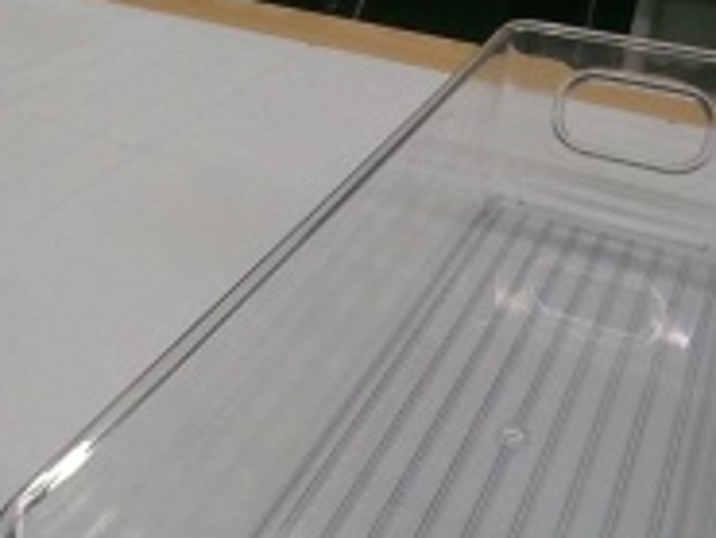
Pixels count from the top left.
Depth estimate for point x=195, y=1, please. About 594 mm.
Find which of point x=439, y=431 and point x=71, y=501 lies farther from the camera. Point x=439, y=431.
Depth estimate for point x=563, y=315, please. About 283 mm.
